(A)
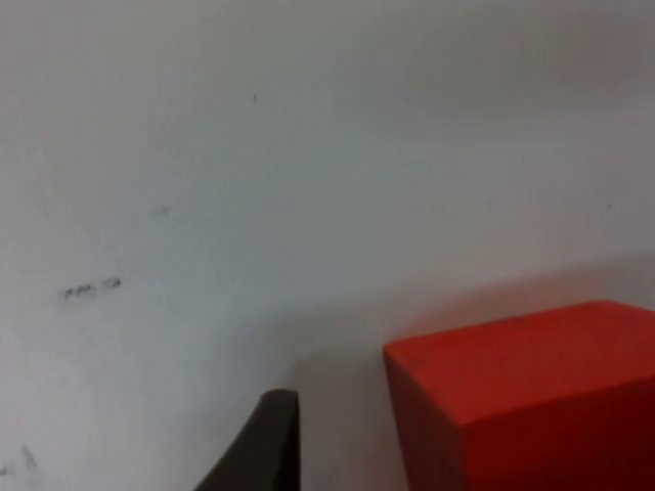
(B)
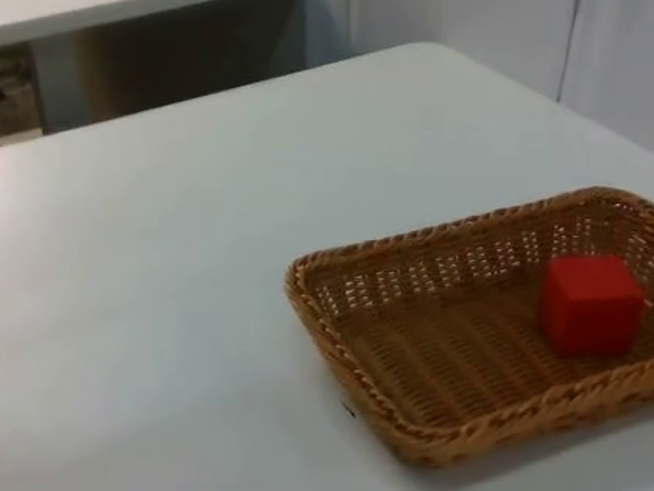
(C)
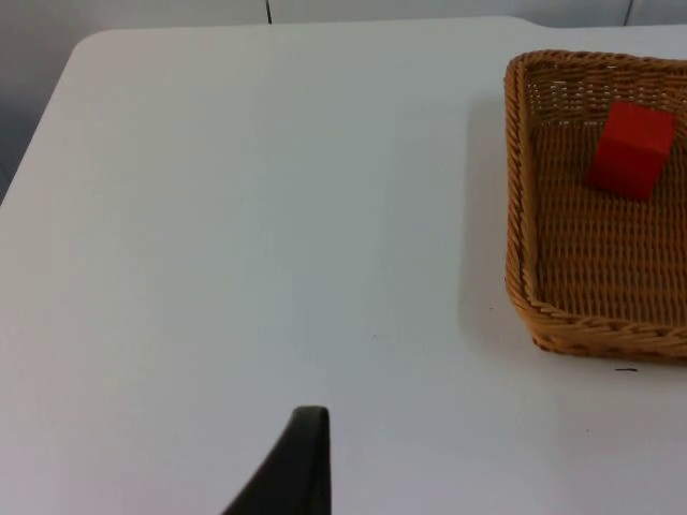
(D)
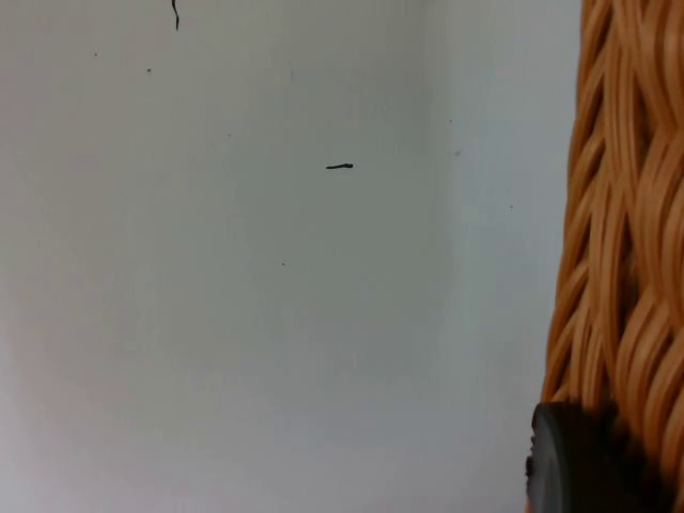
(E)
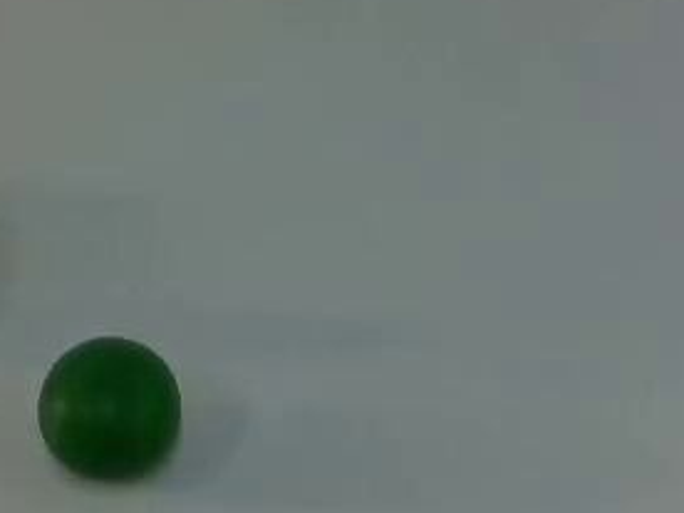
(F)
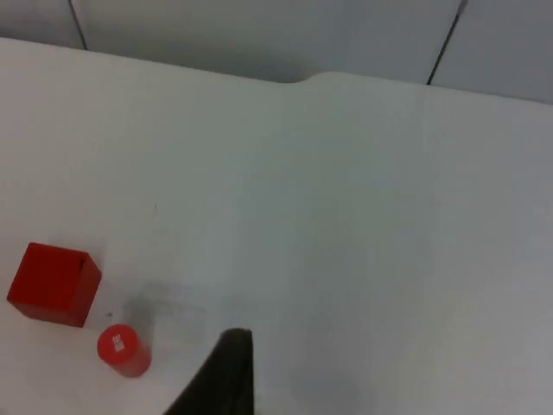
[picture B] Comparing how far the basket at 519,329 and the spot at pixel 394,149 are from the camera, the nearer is the basket at 519,329.
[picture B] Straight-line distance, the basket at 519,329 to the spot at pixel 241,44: 94.2 cm.
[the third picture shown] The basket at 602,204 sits 52.0 cm from the camera.
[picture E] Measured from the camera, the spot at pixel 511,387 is 49.1 cm away.
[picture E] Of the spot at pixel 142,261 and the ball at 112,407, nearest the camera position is the ball at 112,407.
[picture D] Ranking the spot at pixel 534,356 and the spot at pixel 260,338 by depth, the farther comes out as the spot at pixel 534,356.
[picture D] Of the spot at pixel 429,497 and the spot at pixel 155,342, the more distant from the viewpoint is the spot at pixel 429,497.
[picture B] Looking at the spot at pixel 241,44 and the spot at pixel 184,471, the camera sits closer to the spot at pixel 184,471.
